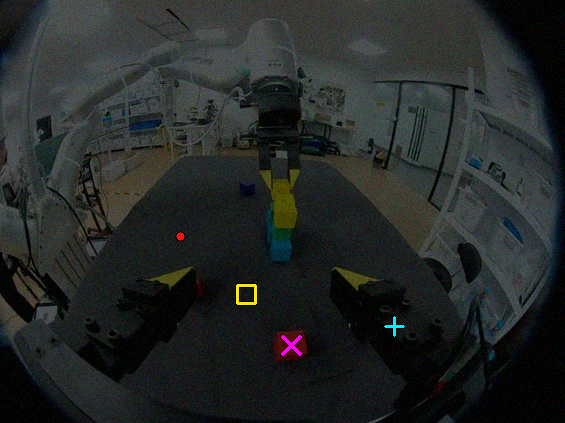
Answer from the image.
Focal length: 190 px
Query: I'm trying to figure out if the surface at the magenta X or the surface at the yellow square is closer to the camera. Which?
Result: the surface at the magenta X
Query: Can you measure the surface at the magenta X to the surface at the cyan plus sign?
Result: 15 centimeters
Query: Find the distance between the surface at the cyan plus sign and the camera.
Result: 4 centimeters
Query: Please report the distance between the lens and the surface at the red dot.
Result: 32 centimeters
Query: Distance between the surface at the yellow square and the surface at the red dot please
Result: 18 centimeters
